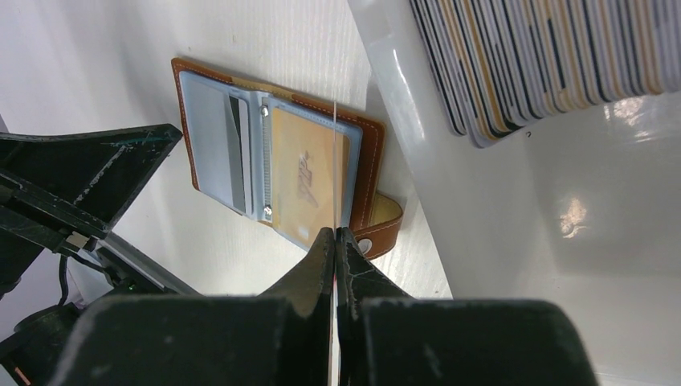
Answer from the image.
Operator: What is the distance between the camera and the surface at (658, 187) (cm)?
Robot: 12.1 cm
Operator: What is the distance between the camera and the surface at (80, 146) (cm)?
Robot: 20.7 cm
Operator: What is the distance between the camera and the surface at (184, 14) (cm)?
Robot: 20.8 cm
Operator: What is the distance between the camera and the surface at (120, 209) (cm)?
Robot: 21.7 cm
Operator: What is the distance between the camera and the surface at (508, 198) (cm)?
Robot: 13.9 cm
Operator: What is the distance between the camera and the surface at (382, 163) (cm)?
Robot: 17.9 cm
